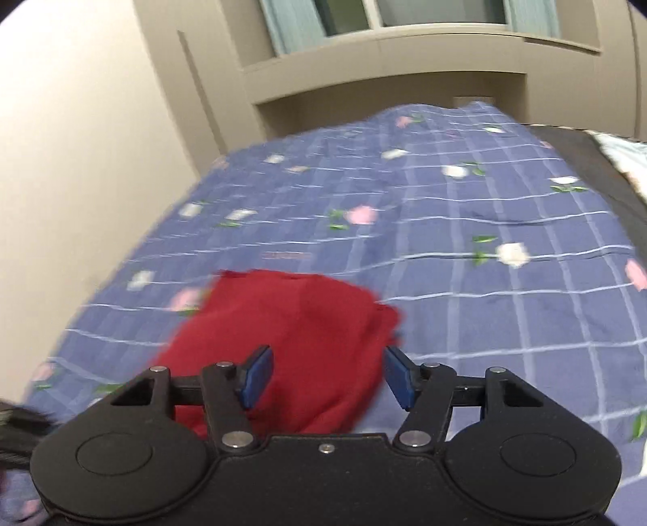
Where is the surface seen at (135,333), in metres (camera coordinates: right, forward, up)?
(-0.280, 0.371, -0.080)

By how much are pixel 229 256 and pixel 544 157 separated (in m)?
0.604

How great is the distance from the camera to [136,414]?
5.6 cm

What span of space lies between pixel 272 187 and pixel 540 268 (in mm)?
536

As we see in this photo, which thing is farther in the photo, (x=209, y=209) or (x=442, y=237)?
(x=209, y=209)

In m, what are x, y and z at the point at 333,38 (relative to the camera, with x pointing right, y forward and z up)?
(0.033, 1.440, 1.487)

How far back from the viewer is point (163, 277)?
1.531 feet

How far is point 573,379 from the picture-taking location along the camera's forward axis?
0.176m

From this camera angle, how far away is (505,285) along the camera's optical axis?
270 millimetres

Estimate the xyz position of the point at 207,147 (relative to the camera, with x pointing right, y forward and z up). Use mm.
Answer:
(-700, 1542, 764)

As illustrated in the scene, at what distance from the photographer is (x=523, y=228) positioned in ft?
1.073

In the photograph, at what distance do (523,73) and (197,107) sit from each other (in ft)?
5.467

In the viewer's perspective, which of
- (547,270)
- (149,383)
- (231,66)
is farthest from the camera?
(231,66)

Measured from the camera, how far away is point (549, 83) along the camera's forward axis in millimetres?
876

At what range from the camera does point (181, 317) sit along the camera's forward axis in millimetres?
370

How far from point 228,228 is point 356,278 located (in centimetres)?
29.7

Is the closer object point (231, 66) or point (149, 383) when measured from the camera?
point (149, 383)

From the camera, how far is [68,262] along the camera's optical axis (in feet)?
3.047

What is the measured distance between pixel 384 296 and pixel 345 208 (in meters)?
0.223

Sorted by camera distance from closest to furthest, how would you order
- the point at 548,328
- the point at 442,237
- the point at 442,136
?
1. the point at 548,328
2. the point at 442,237
3. the point at 442,136

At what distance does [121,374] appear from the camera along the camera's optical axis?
0.315 meters

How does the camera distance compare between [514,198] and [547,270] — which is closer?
[547,270]

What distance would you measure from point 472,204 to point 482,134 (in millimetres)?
330
